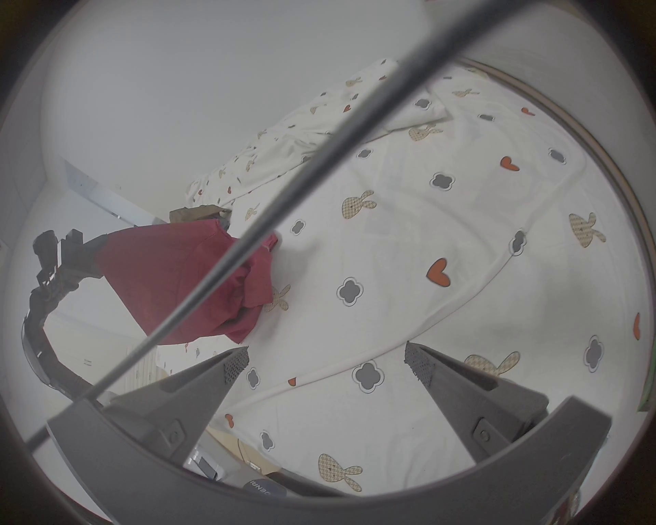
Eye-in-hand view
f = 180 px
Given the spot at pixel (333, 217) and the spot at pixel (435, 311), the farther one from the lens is the spot at pixel (333, 217).
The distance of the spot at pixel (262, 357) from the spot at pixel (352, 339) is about 8.3 inches.
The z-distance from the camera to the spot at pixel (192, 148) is 37.5 inches.
